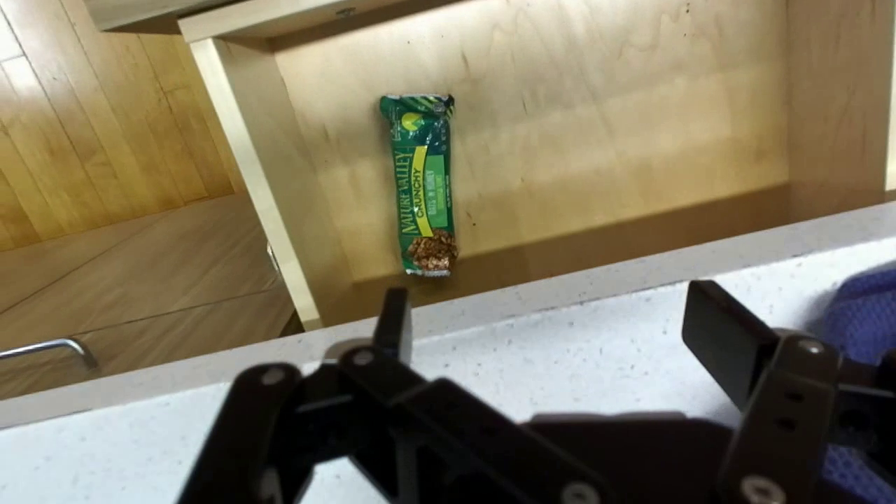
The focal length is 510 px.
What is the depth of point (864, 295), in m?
0.238
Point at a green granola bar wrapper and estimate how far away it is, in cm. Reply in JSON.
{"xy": [428, 188], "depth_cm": 36.1}
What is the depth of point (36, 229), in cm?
115.0
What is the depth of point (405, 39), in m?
0.346
